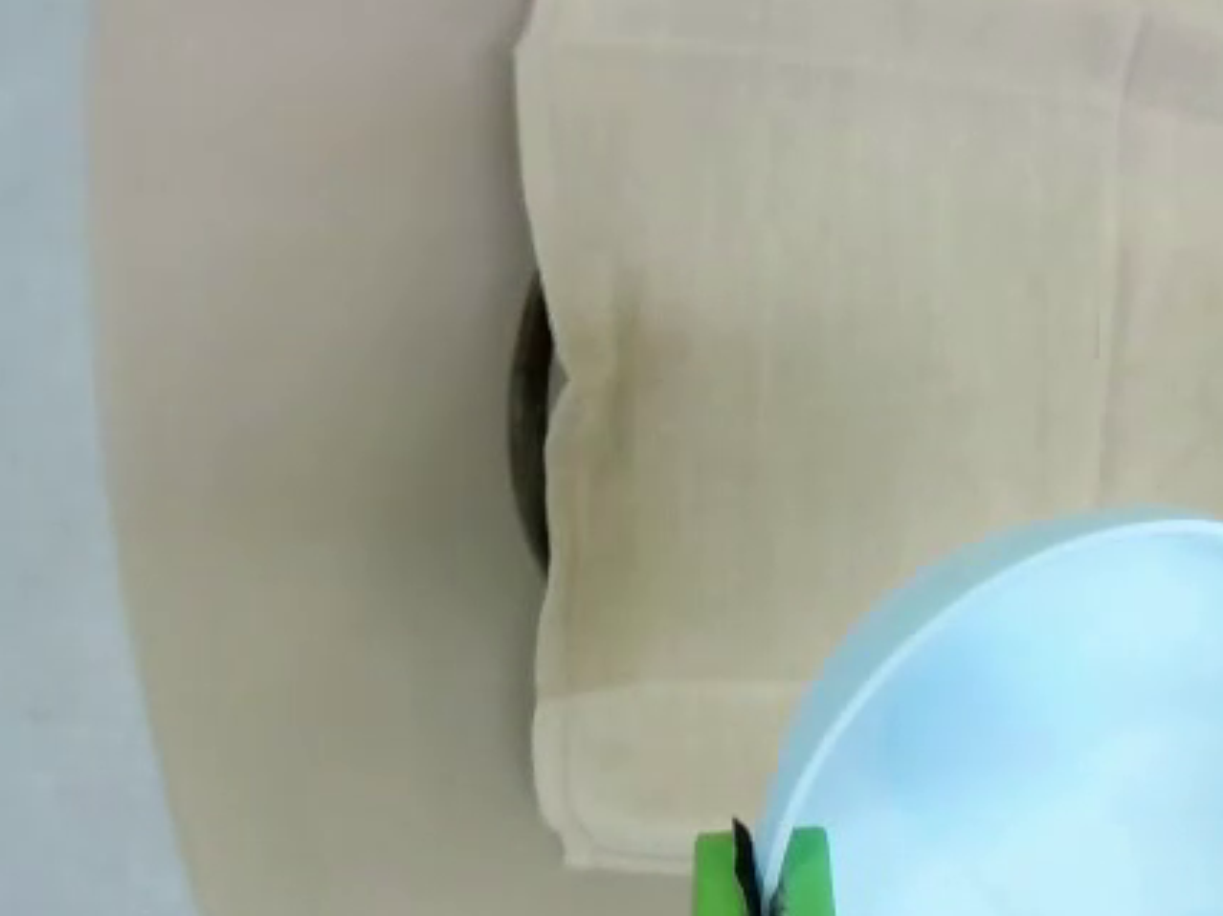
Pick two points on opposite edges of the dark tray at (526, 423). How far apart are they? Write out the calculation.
True span ≈ 8.3 cm
Edge pixels: (528, 546), (532, 276)
Apparent span = √((532 − 528)² + (546 − 276)²) = 270 px
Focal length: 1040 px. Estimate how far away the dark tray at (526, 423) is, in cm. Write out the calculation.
Depth = focal length × true span ÷ apparent span = 1040 × 8.3 ÷ 270 = 32.0 cm
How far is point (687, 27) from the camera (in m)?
0.30
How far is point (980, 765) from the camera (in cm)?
16.0
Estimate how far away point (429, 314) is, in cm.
33.0
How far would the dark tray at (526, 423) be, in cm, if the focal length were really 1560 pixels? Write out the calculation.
Depth = focal length × true span ÷ apparent span = 1560 × 8.3 ÷ 270 = 48.0 cm
